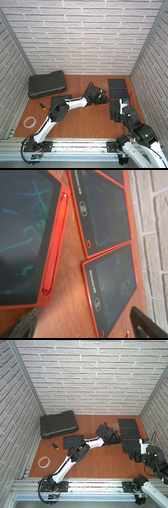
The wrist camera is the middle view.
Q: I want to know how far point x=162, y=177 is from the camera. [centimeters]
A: I'd say 28.2 cm.
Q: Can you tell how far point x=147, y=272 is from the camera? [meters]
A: I'd estimate 0.361 m.
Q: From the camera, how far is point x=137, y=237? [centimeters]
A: 36.0 cm from the camera.
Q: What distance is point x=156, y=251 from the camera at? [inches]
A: Looks like 13.0 in.
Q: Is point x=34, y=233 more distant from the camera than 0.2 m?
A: No.
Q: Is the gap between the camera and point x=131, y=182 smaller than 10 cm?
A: No.
